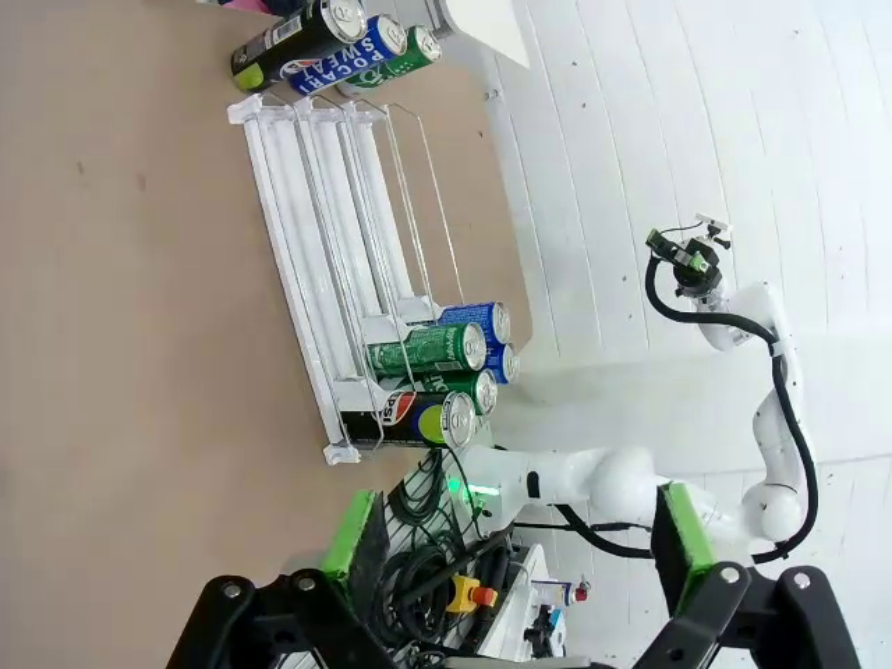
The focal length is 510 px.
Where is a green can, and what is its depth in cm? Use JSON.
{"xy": [441, 347], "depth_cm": 51.6}
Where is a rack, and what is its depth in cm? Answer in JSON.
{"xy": [314, 149], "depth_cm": 51.9}
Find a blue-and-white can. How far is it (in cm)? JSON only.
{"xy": [491, 314], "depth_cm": 57.5}
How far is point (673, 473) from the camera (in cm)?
194.0
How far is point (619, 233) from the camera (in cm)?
180.4
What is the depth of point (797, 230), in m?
1.487
